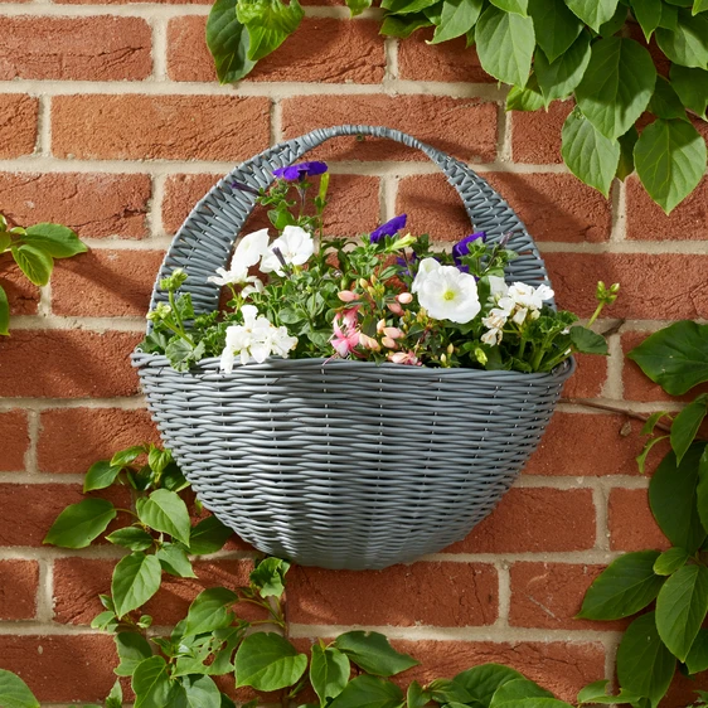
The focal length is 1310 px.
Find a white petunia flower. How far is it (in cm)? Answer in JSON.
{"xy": [449, 295], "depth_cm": 110.8}
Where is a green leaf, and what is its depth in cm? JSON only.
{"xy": [678, 499], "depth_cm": 132.8}
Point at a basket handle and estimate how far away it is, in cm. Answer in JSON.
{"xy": [257, 174], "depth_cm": 129.1}
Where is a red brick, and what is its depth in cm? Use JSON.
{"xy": [398, 114], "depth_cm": 133.1}
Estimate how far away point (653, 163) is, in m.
1.29
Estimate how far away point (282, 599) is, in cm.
132.5
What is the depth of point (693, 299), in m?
1.34
